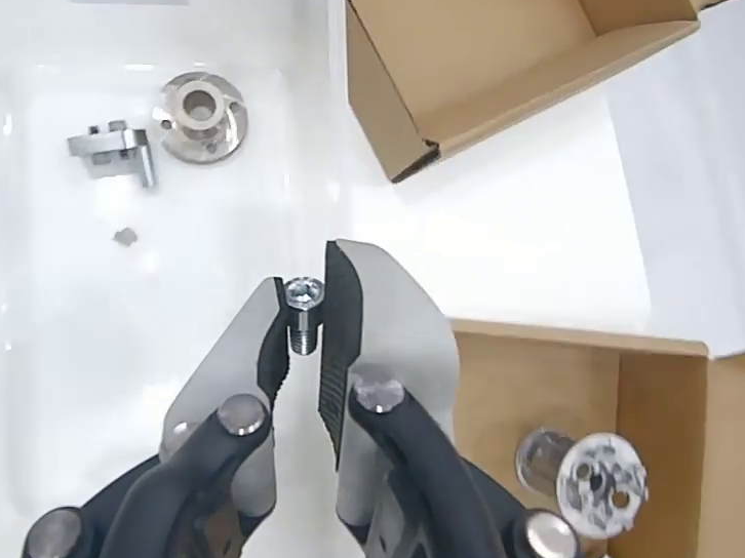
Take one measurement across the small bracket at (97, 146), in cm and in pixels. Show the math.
True span ≈ 4.8 cm
Edges: (67, 140), (152, 158)
Span in pixels = sqrt((152 - 67)^2 + (158 - 140)^2) = 87 px
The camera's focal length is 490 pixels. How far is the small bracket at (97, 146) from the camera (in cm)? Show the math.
Depth = focal length * true span / span in pixels = 490 * 4.8 / 87 = 27.0 cm
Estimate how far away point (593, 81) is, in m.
0.285
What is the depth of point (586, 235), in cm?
35.1
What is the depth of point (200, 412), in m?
0.088
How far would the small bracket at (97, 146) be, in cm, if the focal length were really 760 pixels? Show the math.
Depth = focal length * true span / span in pixels = 760 * 4.8 / 87 = 41.9 cm
